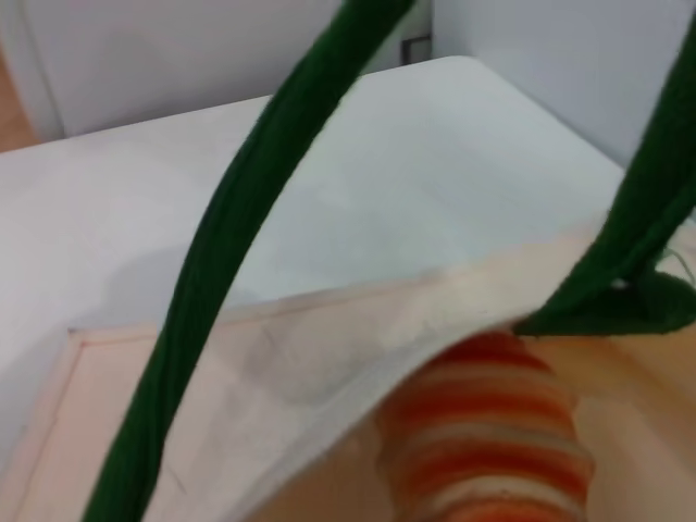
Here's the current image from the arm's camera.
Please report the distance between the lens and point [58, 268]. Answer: The distance from the camera to point [58, 268] comes out to 18.7 in.
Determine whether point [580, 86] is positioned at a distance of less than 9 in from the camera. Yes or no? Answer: No
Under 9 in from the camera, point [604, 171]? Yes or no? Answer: No
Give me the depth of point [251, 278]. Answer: The depth at point [251, 278] is 18.0 in.
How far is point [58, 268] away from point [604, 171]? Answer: Between point [58, 268] and point [604, 171], the distance is 16.6 in.
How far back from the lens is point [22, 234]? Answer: Point [22, 234] lies at roughly 20.1 in from the camera.
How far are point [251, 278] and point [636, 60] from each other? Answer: The direct distance between point [251, 278] and point [636, 60] works out to 13.3 in.
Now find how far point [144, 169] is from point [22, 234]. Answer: The vector from point [22, 234] to point [144, 169] has a length of 4.5 in.
